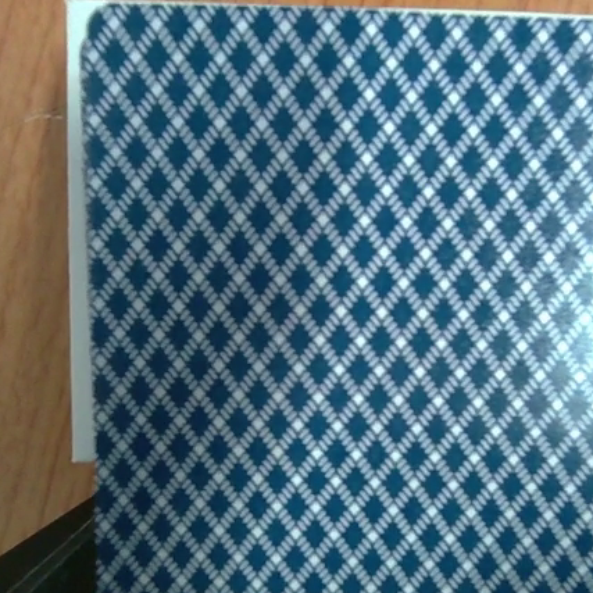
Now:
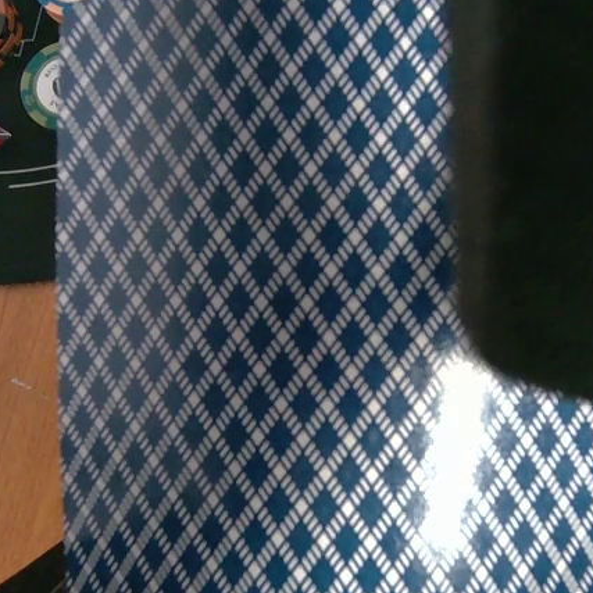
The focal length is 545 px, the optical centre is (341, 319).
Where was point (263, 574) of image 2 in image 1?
moved
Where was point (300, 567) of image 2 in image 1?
moved
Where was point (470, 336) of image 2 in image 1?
moved
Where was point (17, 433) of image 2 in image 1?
out of view
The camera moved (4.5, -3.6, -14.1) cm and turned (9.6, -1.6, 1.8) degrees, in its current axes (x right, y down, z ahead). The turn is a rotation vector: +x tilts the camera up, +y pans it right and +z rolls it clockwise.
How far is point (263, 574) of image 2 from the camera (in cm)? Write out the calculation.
Match in image 1: it moved, so can't triangulate
Depth by eye ≈ 5.2 cm
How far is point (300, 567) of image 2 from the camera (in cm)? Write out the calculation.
Match in image 1: it moved, so can't triangulate
Depth by eye ≈ 5.2 cm
